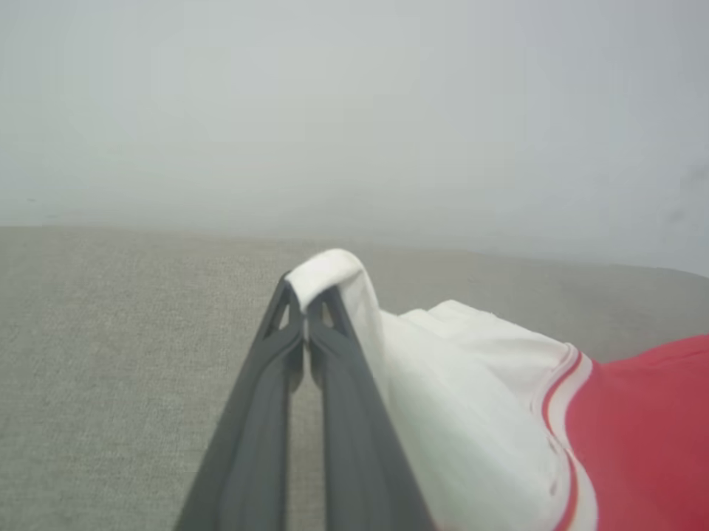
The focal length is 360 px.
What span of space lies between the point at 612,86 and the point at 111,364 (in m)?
0.710

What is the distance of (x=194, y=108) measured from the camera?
456 millimetres

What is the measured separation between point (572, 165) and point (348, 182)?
0.375 metres

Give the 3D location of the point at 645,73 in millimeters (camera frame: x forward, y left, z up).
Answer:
(536, -425, 282)

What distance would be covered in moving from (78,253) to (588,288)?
0.566 meters

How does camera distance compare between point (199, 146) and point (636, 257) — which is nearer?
point (199, 146)

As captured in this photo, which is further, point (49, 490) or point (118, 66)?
point (118, 66)

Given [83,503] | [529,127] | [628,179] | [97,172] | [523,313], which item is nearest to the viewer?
[83,503]

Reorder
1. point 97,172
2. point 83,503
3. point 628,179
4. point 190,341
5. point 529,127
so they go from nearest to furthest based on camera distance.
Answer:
point 83,503 → point 190,341 → point 97,172 → point 529,127 → point 628,179

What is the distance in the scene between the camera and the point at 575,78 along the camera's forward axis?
1.713ft

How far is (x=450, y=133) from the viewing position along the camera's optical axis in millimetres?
542

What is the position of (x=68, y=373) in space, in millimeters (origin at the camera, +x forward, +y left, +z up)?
(229, 195, -74)

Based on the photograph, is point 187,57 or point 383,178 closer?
point 187,57

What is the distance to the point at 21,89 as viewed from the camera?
40.3cm

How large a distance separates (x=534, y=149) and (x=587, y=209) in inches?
7.41

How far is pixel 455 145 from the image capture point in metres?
0.554

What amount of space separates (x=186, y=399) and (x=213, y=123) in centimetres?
37.9

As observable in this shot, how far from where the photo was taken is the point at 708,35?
51.6 centimetres

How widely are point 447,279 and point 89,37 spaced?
0.505m

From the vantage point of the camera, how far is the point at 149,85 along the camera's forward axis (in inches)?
16.94

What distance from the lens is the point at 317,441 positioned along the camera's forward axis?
0.229 m

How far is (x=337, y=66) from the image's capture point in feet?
1.497

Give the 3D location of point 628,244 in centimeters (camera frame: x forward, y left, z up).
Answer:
(75.4, -54.7, 4.3)
